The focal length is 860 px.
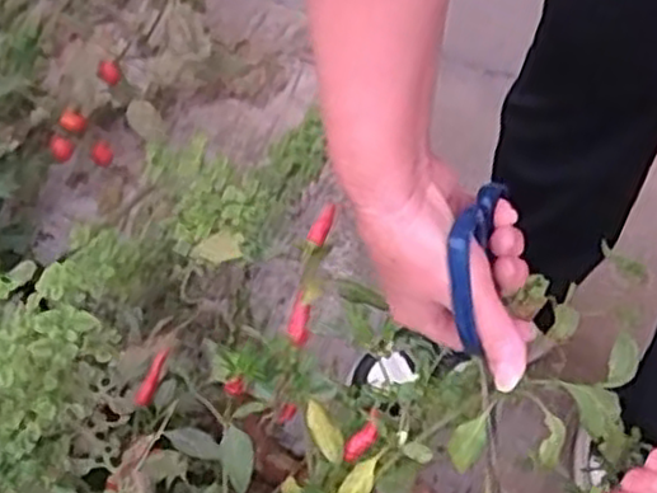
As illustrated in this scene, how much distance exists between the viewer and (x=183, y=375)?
62.9cm

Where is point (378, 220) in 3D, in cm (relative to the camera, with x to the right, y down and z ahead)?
(2.2, -1.1, 39.0)

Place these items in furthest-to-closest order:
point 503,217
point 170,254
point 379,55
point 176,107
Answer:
point 176,107
point 170,254
point 503,217
point 379,55

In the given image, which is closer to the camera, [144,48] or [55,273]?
[55,273]

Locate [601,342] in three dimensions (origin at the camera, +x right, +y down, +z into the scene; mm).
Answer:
(310, 110, 988)

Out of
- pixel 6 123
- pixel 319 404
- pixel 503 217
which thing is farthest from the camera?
pixel 6 123

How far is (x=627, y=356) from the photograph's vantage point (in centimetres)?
45.4

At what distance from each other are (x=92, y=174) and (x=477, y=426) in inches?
28.38

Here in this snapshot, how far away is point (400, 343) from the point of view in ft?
1.515

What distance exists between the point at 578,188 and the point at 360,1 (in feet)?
1.114

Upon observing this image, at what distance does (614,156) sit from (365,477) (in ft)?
1.028

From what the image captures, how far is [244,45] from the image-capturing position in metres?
1.172

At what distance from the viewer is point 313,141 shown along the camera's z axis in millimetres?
911

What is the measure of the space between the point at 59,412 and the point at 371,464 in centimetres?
16.5

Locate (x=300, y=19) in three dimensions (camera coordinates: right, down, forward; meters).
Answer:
(-0.039, -0.305, 1.194)

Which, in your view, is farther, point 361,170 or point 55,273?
point 55,273

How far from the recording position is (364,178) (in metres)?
0.380

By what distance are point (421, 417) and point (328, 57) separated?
209mm

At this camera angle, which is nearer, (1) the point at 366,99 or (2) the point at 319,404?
(1) the point at 366,99

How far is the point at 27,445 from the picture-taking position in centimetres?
42.1

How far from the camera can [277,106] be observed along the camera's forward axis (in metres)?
1.106

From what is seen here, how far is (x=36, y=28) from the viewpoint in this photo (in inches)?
38.88

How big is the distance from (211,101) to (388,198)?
772 mm
